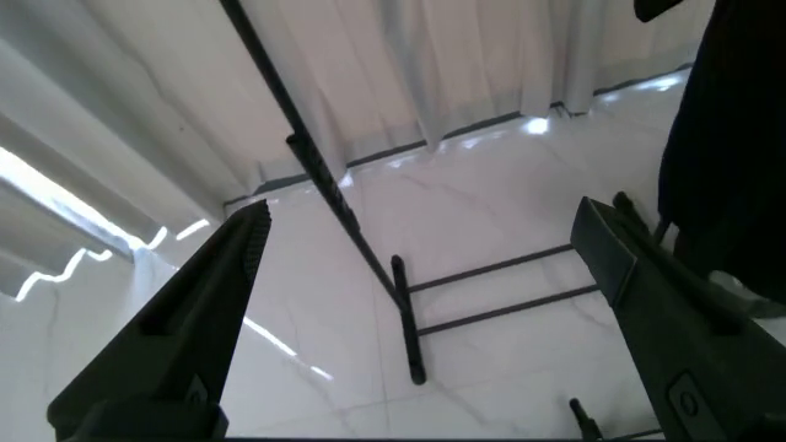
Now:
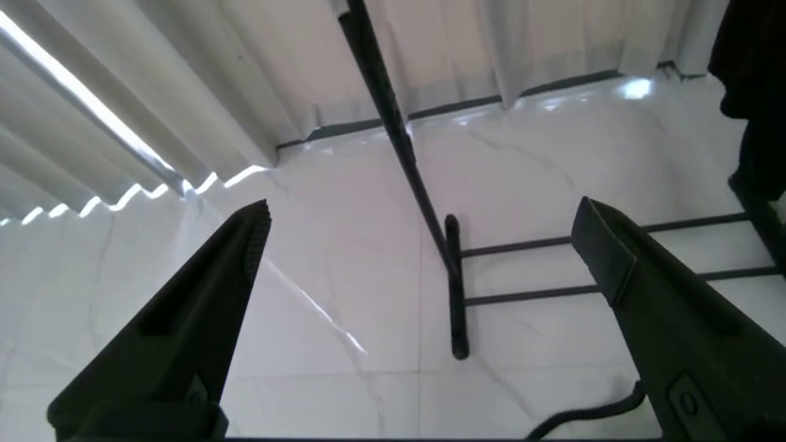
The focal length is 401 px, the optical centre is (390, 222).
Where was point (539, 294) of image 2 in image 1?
[478, 317]
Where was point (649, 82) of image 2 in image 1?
[546, 121]
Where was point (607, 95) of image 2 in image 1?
[514, 132]
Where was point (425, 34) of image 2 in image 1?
[353, 95]
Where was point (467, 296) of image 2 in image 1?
[418, 327]
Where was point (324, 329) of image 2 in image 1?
[294, 376]
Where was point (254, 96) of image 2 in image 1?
[197, 161]
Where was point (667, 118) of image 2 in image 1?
[563, 151]
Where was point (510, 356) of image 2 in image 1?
[460, 375]
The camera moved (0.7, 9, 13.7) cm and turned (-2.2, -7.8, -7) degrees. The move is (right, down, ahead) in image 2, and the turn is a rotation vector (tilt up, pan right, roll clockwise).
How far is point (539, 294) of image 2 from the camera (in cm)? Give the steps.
In image 1: (478, 317)
Lens distortion: small
Without the rotation = (478, 317) rotated by (2.2, 7.8, 7) degrees = (524, 318)
Shift in y = 318 - 294 = 24 px
Pixels from centre = 318 - 222 = 96 px
Depth = (focal length · move down - pixels from centre · move ahead) / shift = (401 · 9 - 96 · 13.7) / 24 = (3609 - 1315.2) / 24 = 2293.8 / 24 = 95.6 cm
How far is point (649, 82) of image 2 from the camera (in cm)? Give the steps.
In image 1: (546, 121)
Lens distortion: small
Without the rotation = (546, 121) rotated by (2.2, 7.8, 7) degrees = (628, 122)
Shift in y = 122 - 82 = 40 px
Pixels from centre = 122 - 222 = -100 px
Depth = (focal length · move down - pixels from centre · move ahead) / shift = (401 · 9 - (-100) · 13.7) / 40 = (3609 - (-1370)) / 40 = 4979 / 40 = 124.5 cm
